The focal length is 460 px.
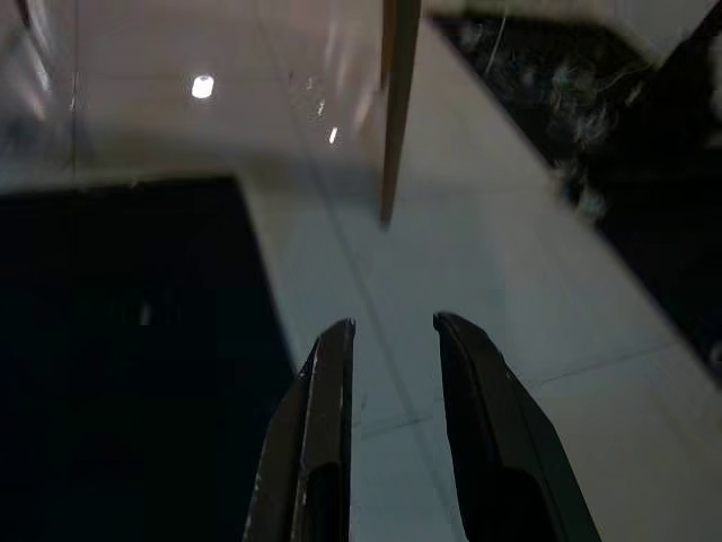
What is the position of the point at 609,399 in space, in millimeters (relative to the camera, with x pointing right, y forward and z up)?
(497, 915, -265)

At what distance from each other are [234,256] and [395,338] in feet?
1.173

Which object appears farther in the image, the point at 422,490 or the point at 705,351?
the point at 705,351

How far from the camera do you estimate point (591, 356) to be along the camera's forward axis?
96.6 cm

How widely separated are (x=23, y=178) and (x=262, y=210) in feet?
1.542

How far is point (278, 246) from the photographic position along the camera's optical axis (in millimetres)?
953

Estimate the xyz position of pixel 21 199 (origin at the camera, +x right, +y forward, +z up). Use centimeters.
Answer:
(-65.5, 87.9, 13.1)

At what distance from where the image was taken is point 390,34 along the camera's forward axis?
4.003ft

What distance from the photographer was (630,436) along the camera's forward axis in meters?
0.878

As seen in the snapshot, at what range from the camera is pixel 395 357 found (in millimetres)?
871

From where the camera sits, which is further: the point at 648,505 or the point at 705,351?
the point at 705,351

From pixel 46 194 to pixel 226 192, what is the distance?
0.340 metres

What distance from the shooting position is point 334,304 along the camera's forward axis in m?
0.906

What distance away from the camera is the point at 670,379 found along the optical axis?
97.9 cm

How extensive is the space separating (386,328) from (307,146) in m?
0.532

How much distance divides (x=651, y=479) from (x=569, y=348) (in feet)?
0.881

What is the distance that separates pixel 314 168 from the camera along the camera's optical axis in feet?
3.653

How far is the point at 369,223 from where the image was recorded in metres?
1.047

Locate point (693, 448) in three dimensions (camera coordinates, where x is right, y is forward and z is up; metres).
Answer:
(0.648, 0.894, -0.355)

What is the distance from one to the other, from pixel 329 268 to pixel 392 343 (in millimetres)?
203
